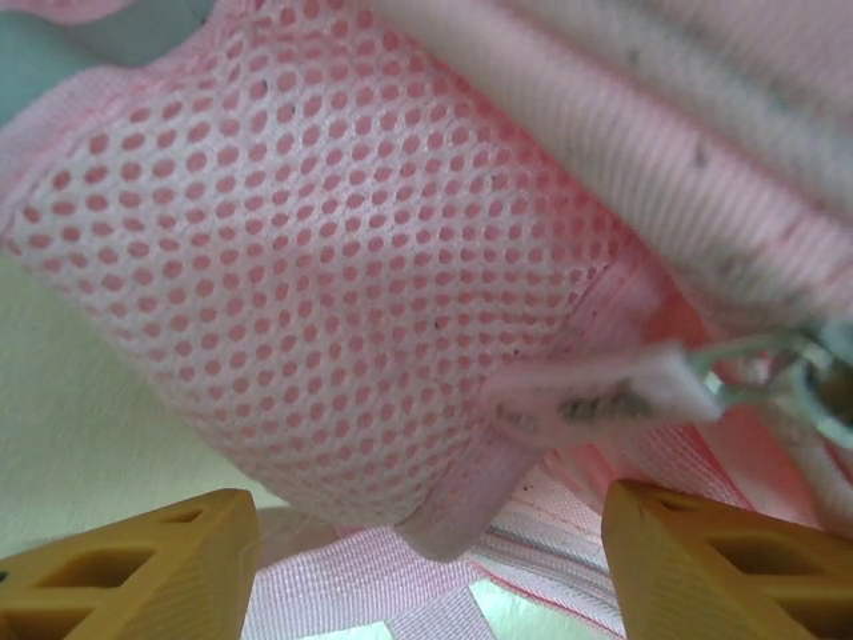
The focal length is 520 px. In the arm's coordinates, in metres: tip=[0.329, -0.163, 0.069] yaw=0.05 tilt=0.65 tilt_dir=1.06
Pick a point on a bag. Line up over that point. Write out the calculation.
Bag: at (324, 226)
Going straight down, the gripper lands at: (425, 506)
Offset right in the image ≈ -0.022 m
Offset up in the image ≈ 0.046 m
Image right, in the arm's axes = (cos(yaw), sin(yaw)) = (cos(0.05), sin(0.05)) = (0.999, 0.050)
Image up, in the arm's axes = (-sin(yaw), cos(yaw)) = (-0.050, 0.999)
Move = offset right × image right + offset up × image up = -0.022 × (0.999, 0.050) + 0.046 × (-0.050, 0.999) = (-0.024, 0.045) m
Goal = tip + move = (0.329, -0.163) + (-0.024, 0.045) = (0.305, -0.118) m
Distance to move = √((-0.024)² + 0.045²) = 0.051 m
Lined up to begin with (within 0.02 m)? 0.051 ≥ 0.02, so no
